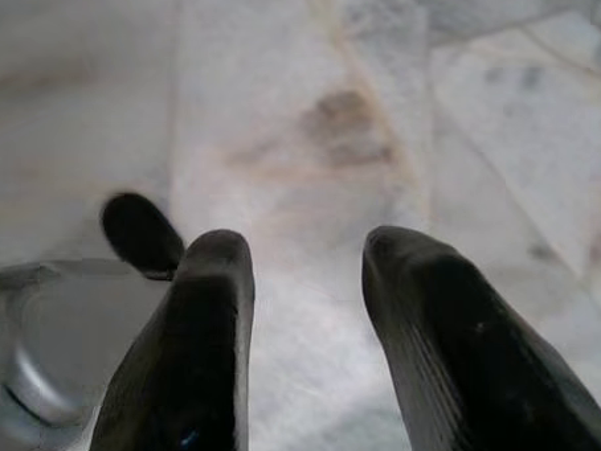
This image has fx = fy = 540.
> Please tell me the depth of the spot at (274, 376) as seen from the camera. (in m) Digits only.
0.663
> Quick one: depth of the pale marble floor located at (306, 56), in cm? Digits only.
68.1
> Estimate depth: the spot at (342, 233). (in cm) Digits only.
68.3
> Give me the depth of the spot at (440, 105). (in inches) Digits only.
28.0
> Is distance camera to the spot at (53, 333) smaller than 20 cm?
No
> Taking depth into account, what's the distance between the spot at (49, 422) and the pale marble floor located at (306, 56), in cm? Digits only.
54.7
